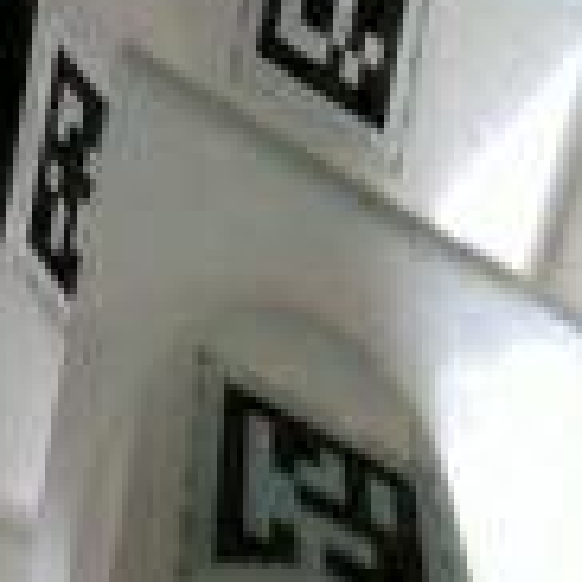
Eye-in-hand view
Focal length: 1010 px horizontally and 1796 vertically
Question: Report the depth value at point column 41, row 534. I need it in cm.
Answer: around 12.4 centimetres

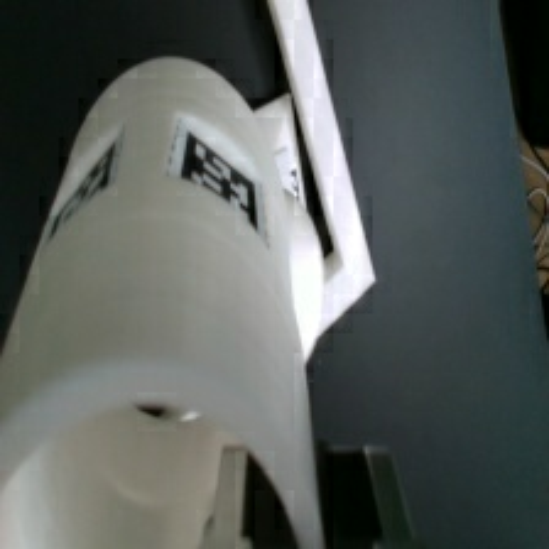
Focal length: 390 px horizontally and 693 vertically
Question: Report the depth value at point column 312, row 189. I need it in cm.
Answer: around 31.9 centimetres

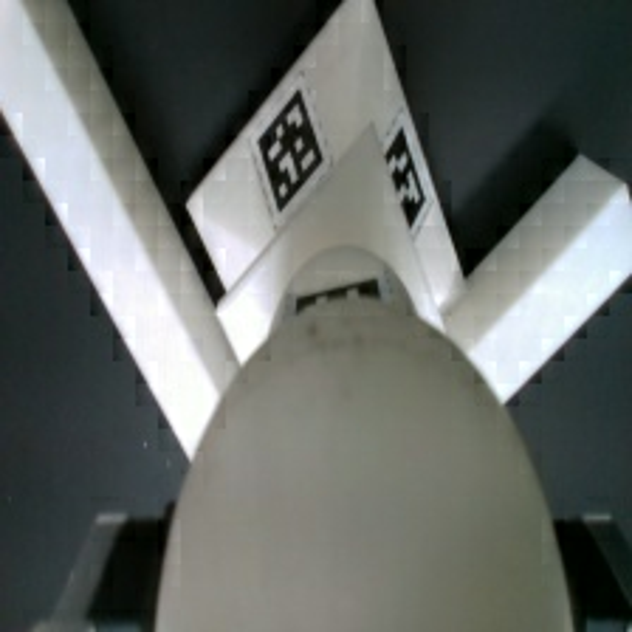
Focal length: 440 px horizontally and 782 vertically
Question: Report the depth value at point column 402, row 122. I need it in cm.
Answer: around 17.7 centimetres

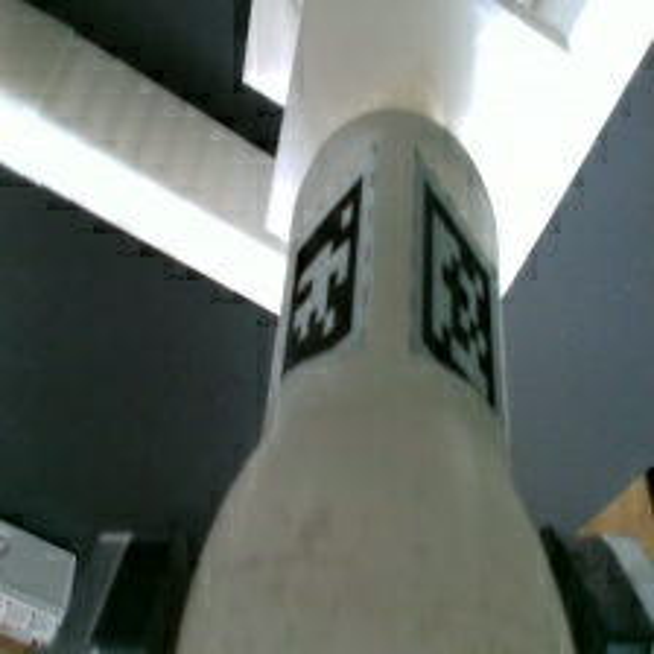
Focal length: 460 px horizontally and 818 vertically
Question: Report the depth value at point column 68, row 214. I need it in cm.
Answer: around 22.5 centimetres

